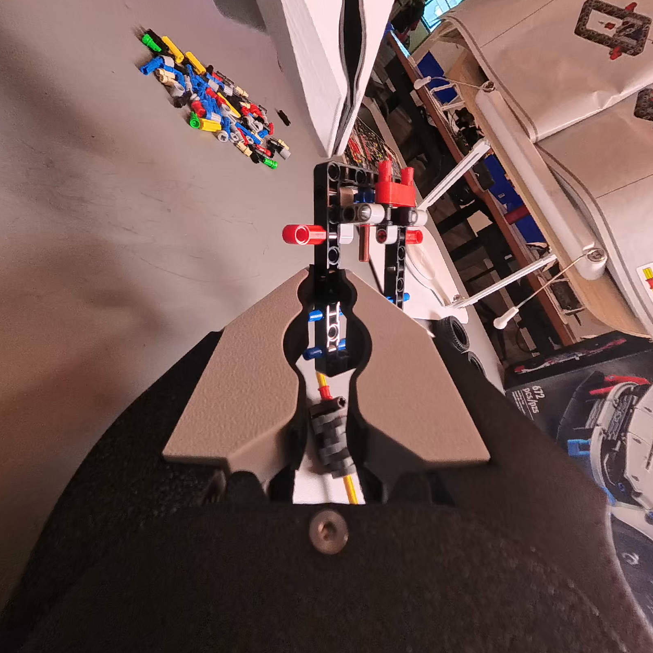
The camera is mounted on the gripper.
### Give the 3D distance separating pixel (622,94) and pixel (198,40). Report lengths in centimeters. Format: JSON
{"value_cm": 36.6}

### Give the 3D distance separating pixel (12,523) and pixel (412,426). Report lengths in centimeters. Format: JSON
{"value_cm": 12.0}

### Give the 3D distance separating pixel (383,49) and pixel (59,479). Report lengths in centimeters. Format: JSON
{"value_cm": 527.7}

### What depth would a depth sensor at the camera report for pixel (198,40) (centimeters)? Format: JSON
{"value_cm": 27.0}

### Which is farther away in this picture, pixel (383,49) or pixel (622,94)? Format: JSON
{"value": "pixel (383,49)"}

### What depth does the camera see pixel (59,479) at (centimeters)? Format: JSON
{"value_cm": 11.3}

